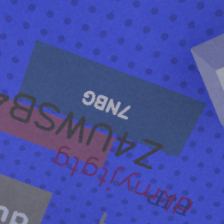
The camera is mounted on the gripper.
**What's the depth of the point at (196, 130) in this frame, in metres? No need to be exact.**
0.21 metres

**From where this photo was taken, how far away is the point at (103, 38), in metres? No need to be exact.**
0.19 metres

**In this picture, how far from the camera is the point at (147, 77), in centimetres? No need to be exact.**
20 centimetres

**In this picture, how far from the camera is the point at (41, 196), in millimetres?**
227 millimetres

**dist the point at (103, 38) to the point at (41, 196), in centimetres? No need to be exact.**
10 centimetres

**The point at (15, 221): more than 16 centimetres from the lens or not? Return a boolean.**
true

